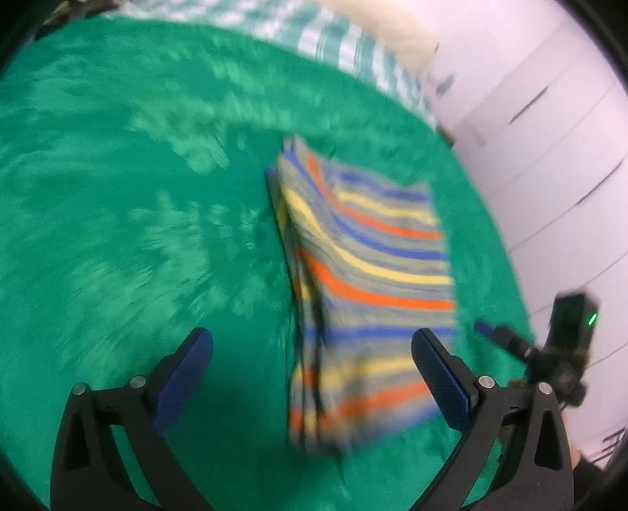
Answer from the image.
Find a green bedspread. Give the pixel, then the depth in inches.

(117, 235), 5 inches

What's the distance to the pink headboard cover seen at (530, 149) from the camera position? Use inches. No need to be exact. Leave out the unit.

Not in the image.

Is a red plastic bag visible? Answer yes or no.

No.

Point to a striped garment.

(369, 283)

